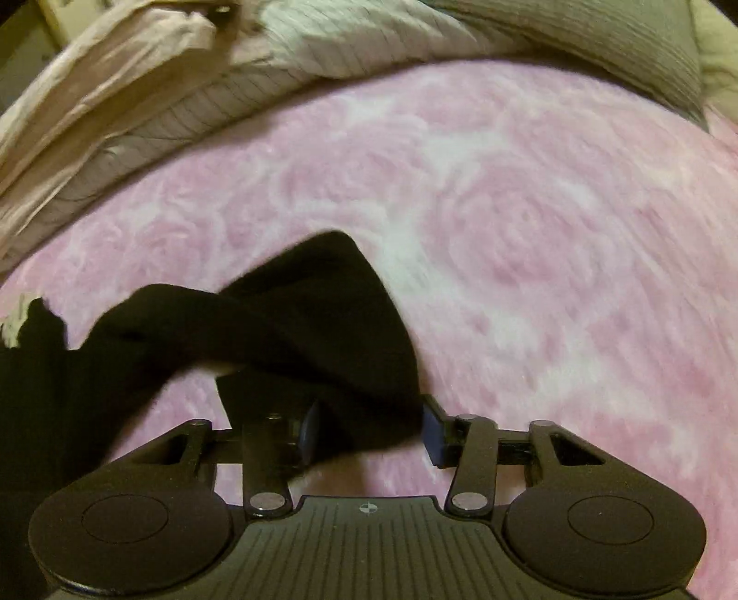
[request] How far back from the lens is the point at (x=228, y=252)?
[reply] 9.6 inches.
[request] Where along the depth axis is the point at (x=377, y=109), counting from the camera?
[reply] 11.9 inches.
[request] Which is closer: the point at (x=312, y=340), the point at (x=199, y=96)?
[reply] The point at (x=312, y=340).
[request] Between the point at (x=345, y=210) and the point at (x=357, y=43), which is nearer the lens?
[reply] The point at (x=345, y=210).
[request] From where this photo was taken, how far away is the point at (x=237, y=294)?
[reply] 7.1 inches.
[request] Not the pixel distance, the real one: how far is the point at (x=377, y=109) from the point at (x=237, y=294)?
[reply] 9.8 inches.
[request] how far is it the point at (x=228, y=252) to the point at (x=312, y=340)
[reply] 5.3 inches.
